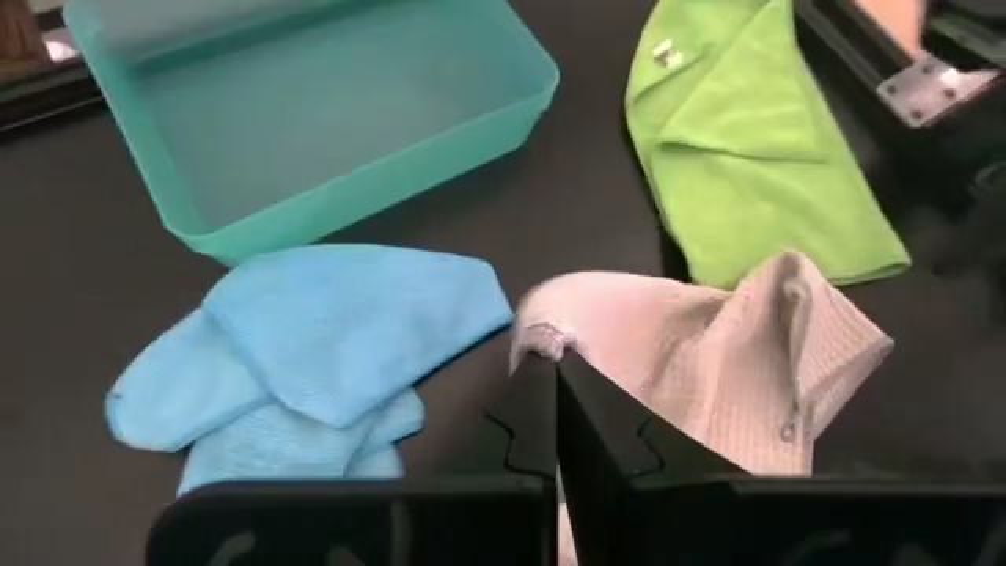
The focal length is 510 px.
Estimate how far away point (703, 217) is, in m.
0.399
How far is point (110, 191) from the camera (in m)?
0.334
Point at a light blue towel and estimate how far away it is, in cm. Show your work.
Location: (299, 354)
Opposite edges: (115, 382), (465, 351)
Size in the image = sqrt((465 - 115)^2 + (382 - 351)^2) = 351 px
True size ≈ 19.5 cm
Depth = focal length * true size / size in the image = 510 * 19.5 / 351 = 28.3 cm
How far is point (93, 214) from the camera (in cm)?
32.6
